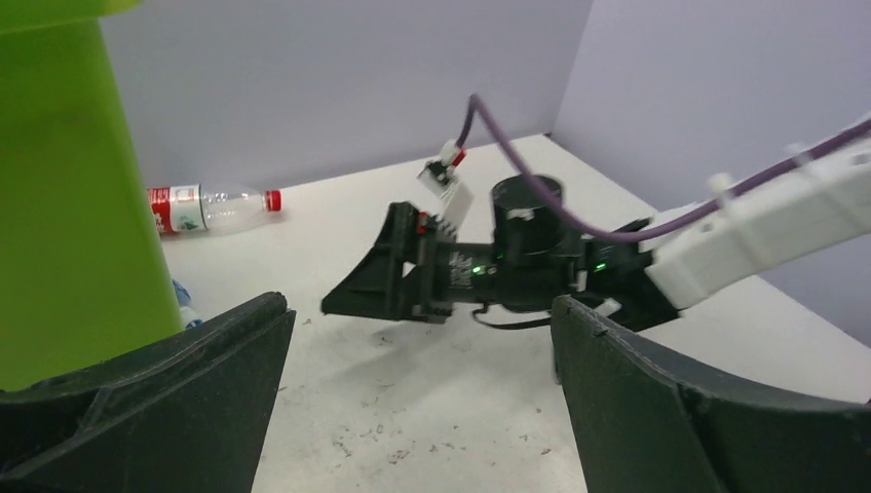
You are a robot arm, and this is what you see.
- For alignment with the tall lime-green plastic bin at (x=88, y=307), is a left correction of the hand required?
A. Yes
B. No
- A. Yes
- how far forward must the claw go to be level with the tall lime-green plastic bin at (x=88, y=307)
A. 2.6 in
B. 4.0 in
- A. 2.6 in
